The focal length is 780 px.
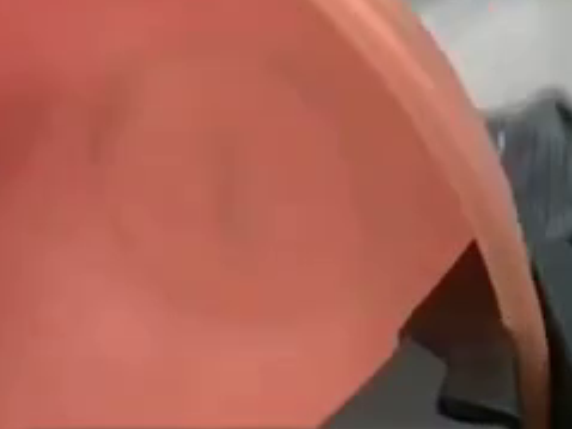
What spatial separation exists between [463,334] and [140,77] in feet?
0.273

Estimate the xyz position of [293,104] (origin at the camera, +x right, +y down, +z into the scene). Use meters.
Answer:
(0.002, -0.018, 0.126)

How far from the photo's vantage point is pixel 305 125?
127 millimetres

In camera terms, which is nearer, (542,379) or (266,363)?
(542,379)

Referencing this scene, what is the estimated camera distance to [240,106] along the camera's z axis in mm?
133

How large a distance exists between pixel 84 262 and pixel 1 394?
28 mm

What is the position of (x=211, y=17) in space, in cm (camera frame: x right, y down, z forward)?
(-1.1, -3.0, 12.2)

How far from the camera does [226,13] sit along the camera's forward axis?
0.391 ft

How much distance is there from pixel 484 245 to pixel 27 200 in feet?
0.344

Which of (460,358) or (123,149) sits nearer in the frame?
(460,358)

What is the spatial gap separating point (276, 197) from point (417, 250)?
0.098 ft

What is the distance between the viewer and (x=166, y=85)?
0.449 feet

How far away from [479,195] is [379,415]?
2.3cm

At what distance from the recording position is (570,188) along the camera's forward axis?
84.7cm

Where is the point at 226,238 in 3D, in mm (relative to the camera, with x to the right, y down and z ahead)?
(-10, 4, 145)

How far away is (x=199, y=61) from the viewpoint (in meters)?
0.131

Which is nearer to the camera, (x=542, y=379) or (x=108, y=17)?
(x=542, y=379)

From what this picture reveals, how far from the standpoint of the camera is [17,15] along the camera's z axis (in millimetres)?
134

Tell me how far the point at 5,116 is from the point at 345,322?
0.234 feet

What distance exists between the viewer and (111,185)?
15.1cm

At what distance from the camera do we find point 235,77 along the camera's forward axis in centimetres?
13.0
